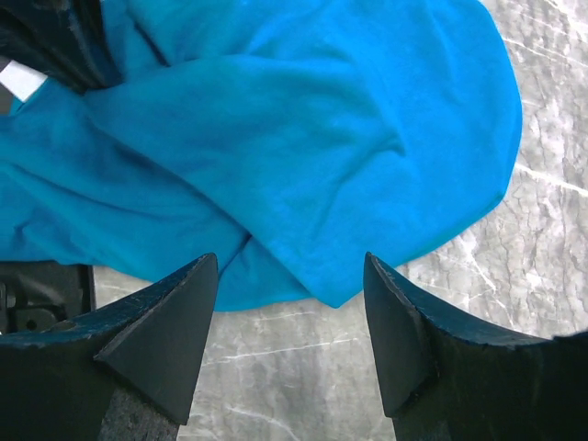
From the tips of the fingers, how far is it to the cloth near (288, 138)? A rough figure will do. about 0.07 meters
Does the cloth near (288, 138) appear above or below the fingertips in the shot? above
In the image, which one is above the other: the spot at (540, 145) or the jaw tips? the spot at (540, 145)
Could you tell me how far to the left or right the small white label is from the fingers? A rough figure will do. 0.15 meters to the left
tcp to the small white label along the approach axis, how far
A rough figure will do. about 0.10 meters
